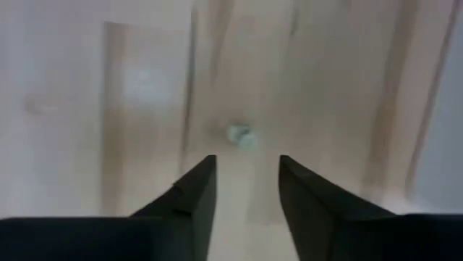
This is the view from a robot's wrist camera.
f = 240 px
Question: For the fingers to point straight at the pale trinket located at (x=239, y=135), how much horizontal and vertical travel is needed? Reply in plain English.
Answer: It needs 0.5 cm to the left and 0.3 cm up.

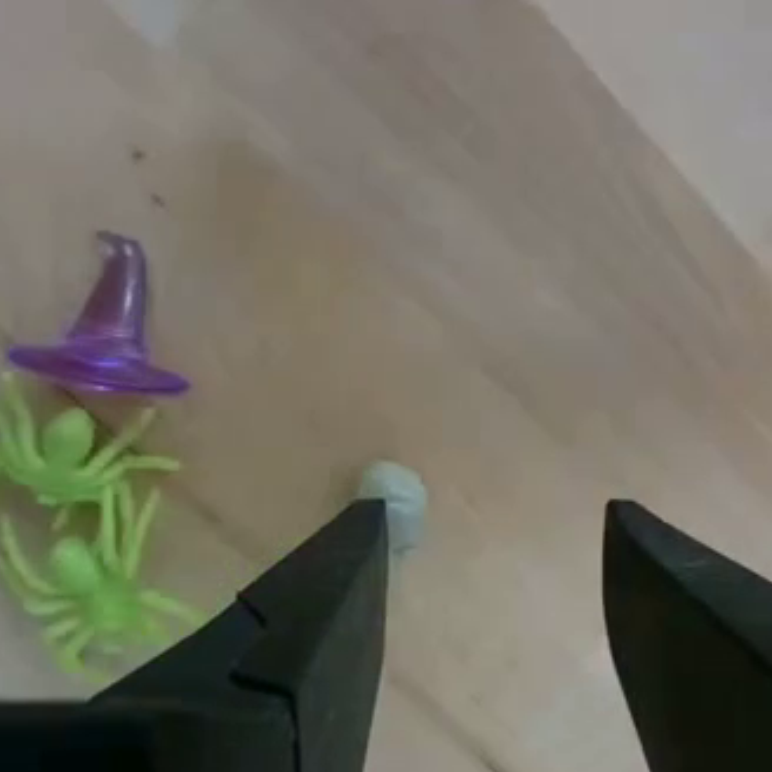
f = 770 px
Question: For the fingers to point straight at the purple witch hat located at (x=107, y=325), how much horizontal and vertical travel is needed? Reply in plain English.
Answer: It needs 5.9 cm to the left and 2.9 cm up.

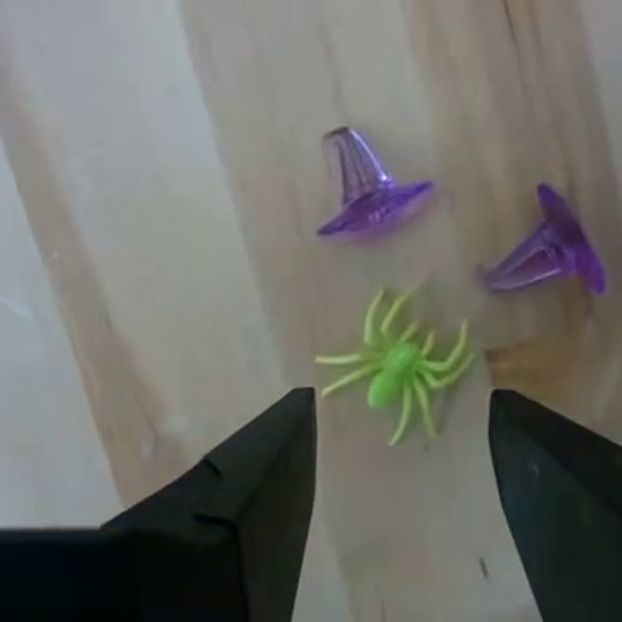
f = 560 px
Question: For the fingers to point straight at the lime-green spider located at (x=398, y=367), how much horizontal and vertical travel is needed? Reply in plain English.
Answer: It needs 0.1 cm to the left and 0.4 cm up.

